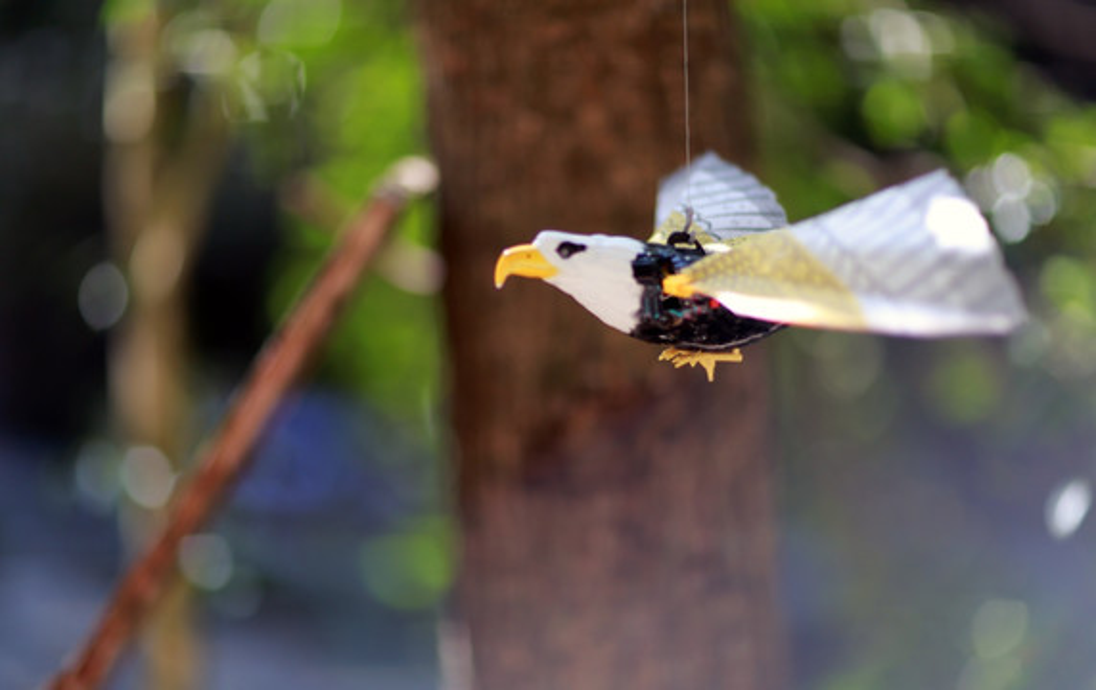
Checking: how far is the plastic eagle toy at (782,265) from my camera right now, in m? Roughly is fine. 0.97 m, roughly.
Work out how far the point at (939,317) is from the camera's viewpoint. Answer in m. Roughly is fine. The point at (939,317) sits about 0.87 m away.
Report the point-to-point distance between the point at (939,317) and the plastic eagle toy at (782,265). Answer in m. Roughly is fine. About 0.12 m apart.
